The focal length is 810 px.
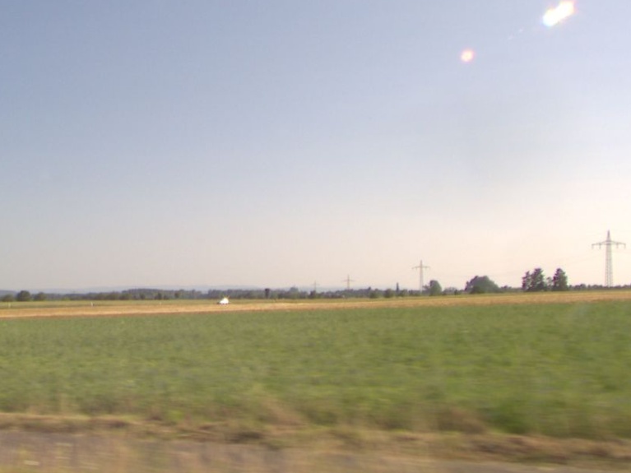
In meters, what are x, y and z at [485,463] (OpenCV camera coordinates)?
(1.66, 2.20, 8.51)

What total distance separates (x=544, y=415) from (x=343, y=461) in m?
2.47

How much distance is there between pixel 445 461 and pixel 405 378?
179 inches

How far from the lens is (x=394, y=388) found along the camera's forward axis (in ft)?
43.1

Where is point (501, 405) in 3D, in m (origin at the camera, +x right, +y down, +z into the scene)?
(2.09, 1.90, 9.96)

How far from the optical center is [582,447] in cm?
868

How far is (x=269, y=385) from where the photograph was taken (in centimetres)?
1237

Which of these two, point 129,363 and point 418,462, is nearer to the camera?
point 418,462

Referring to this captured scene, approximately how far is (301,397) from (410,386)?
254 centimetres

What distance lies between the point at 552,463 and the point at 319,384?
5.11 metres

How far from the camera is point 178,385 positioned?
12.6m

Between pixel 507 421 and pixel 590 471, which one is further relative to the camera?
pixel 507 421

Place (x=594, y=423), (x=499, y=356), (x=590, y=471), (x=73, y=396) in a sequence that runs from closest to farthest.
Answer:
(x=590, y=471) → (x=594, y=423) → (x=73, y=396) → (x=499, y=356)

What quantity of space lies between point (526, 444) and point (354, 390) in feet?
9.14

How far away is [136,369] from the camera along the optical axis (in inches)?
618

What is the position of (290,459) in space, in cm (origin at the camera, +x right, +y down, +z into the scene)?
(-26, 227, 855)

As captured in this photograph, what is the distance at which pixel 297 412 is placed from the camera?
33.9 feet

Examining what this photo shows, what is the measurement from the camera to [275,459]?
8576mm

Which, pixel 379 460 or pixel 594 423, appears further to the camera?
pixel 594 423

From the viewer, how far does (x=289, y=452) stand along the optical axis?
905cm

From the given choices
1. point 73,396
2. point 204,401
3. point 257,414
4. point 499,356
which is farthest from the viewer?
point 499,356

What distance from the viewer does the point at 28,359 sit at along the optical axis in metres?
19.1

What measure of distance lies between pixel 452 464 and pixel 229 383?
4084mm
